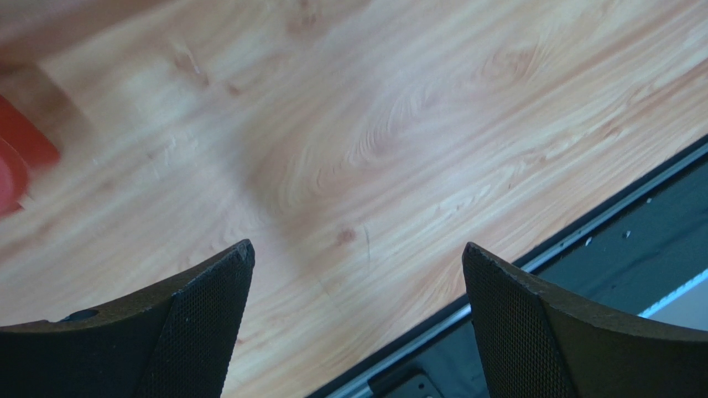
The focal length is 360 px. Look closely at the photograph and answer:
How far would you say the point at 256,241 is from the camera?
293 millimetres

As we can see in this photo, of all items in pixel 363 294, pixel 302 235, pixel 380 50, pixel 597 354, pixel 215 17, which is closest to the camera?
pixel 597 354

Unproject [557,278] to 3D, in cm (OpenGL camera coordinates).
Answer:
(19.9, -7.6, -35.7)

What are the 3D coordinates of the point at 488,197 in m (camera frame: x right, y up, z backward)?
(0.116, 0.005, -0.321)

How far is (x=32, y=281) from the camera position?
0.270 metres

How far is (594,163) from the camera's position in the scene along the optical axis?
0.332 metres

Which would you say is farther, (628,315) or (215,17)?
(215,17)

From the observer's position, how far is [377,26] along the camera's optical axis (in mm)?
264

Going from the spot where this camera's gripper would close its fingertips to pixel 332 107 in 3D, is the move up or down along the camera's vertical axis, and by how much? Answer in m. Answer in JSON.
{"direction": "up", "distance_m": 0.092}

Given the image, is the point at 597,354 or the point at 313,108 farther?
the point at 313,108

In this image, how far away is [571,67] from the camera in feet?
0.988

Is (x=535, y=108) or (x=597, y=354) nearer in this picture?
(x=597, y=354)

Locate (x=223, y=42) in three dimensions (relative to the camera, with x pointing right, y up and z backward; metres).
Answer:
(-0.095, 0.112, -0.248)

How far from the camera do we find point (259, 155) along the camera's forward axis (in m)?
0.274

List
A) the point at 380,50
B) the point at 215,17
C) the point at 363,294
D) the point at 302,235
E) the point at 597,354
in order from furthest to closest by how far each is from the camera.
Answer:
1. the point at 363,294
2. the point at 302,235
3. the point at 380,50
4. the point at 215,17
5. the point at 597,354

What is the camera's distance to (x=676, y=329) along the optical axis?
6.8 centimetres

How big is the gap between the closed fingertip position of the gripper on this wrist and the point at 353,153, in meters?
0.150

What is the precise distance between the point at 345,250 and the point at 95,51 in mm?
228

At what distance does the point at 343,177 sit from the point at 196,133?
11.5 centimetres

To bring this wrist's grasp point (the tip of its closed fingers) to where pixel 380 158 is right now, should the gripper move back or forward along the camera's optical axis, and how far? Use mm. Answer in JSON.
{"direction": "forward", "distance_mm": 143}

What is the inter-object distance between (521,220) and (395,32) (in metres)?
0.202

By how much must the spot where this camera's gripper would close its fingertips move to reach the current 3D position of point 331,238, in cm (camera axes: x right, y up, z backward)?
(-2.3, -1.2, -15.5)

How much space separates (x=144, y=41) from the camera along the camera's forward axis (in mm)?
239

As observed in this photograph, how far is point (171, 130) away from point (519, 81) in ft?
0.905

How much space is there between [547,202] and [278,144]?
24.9 centimetres

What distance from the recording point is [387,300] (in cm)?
33.1

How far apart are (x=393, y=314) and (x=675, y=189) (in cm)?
30.7
